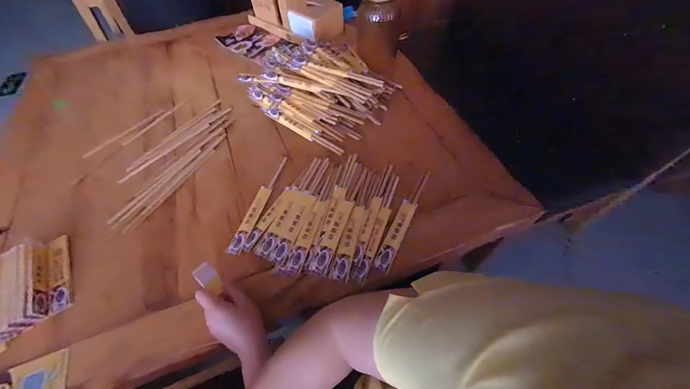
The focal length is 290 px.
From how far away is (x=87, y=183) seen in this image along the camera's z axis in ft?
2.161

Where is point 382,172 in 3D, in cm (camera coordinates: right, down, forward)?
(8.2, -4.7, 63.4)

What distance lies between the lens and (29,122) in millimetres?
727

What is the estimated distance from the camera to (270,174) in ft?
2.122

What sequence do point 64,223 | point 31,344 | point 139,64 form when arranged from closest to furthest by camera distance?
point 31,344 → point 64,223 → point 139,64

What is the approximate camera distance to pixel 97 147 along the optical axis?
71.7 centimetres

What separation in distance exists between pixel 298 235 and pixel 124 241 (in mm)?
352

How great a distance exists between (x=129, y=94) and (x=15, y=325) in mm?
604

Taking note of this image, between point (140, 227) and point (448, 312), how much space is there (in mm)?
620

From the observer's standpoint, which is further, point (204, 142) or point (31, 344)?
point (204, 142)

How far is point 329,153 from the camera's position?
2.200 feet

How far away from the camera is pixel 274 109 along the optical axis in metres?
0.755

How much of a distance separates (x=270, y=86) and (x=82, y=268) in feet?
1.844

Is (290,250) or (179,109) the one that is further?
(179,109)

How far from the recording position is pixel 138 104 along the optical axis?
2.649 feet

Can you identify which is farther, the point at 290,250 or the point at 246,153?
the point at 246,153

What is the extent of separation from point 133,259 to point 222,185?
0.214 m

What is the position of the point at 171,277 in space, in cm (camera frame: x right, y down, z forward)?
(-31.7, 15.0, 53.3)

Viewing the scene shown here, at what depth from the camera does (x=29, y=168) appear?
2.170 ft

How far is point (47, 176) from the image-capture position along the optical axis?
654mm

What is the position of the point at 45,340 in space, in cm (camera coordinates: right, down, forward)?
(-48.7, 23.7, 47.6)

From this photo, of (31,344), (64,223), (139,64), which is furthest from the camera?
(139,64)

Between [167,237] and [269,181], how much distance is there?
0.226 meters
